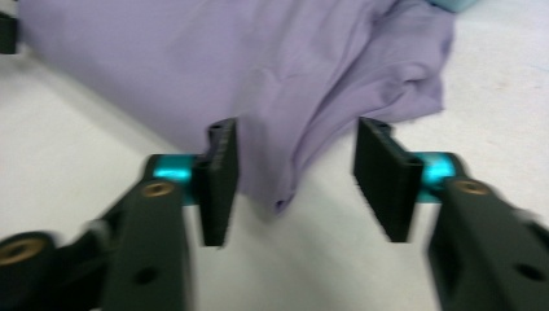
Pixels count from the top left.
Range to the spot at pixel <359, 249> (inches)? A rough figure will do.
Roughly 5 inches.
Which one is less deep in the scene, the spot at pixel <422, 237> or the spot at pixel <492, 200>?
The spot at pixel <492, 200> is nearer.
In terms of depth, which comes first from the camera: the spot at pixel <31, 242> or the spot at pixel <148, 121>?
It's the spot at pixel <31, 242>.
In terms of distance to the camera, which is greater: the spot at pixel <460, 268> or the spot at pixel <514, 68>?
I think the spot at pixel <514, 68>.
